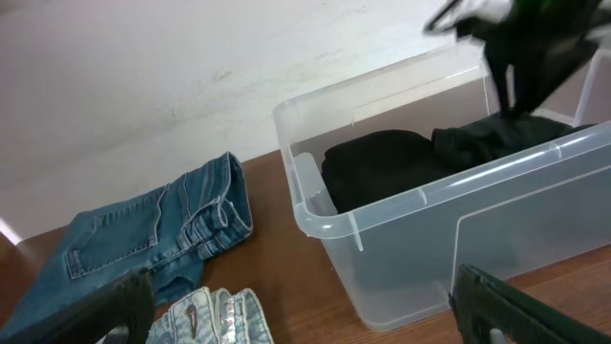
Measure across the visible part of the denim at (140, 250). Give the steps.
Physical span ≈ 30.9 cm
Opposite edges: (20, 301), (248, 206)
Span in the image = √((248 - 20)² + (301 - 206)²) = 247 px
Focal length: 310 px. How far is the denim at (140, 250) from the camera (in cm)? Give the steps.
Distance = focal length · physical span / span in the image = 310 · 30.9 / 247 = 38.8 cm
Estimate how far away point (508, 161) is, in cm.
17.4
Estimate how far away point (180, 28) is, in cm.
52.1
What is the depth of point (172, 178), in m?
0.637
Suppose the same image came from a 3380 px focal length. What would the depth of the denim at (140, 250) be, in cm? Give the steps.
Distance = focal length · physical span / span in the image = 3380 · 30.9 / 247 = 422.8 cm
